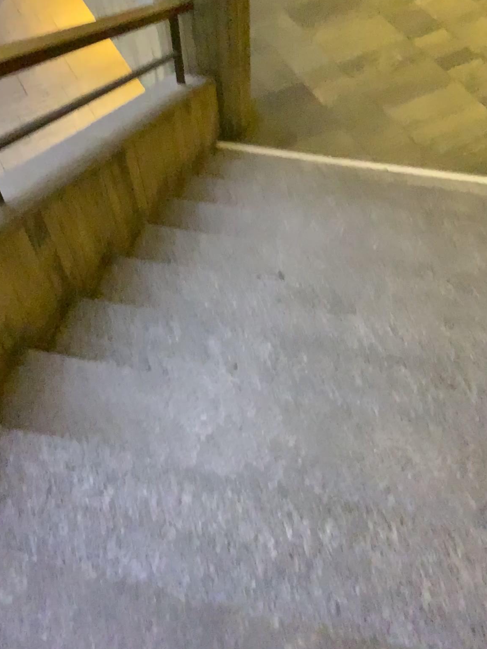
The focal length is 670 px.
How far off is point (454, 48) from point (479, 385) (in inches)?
141

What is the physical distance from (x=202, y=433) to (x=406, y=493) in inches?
22.5

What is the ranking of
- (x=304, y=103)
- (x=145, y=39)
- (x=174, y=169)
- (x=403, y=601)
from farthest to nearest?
(x=304, y=103) > (x=145, y=39) > (x=174, y=169) > (x=403, y=601)

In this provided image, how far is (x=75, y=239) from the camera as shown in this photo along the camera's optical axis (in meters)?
2.33

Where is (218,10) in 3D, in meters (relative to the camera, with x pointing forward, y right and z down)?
(3.65, -0.13, -1.70)

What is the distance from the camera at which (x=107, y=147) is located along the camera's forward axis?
99.8 inches

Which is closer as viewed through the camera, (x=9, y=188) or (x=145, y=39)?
(x=9, y=188)

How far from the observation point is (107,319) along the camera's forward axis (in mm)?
2379

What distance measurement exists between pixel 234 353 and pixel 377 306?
686mm

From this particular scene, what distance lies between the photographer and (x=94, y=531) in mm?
1591

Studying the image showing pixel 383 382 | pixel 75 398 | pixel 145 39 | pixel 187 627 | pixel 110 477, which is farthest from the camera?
pixel 145 39

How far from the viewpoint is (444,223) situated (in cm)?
342

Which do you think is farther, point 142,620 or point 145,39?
point 145,39

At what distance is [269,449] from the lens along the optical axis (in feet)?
6.09

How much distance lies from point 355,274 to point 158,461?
4.70 ft

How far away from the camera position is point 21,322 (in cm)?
203

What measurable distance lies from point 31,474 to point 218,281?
1.23 metres

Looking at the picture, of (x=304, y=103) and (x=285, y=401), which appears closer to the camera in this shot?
(x=285, y=401)

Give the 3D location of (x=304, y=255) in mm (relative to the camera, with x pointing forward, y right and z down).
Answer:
(2970, 269, -305)

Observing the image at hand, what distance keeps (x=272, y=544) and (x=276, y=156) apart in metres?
3.02

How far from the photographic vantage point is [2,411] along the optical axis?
1.93 m

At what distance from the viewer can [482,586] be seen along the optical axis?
150 cm

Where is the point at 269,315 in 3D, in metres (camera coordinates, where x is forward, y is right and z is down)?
(2.48, 0.10, -0.03)
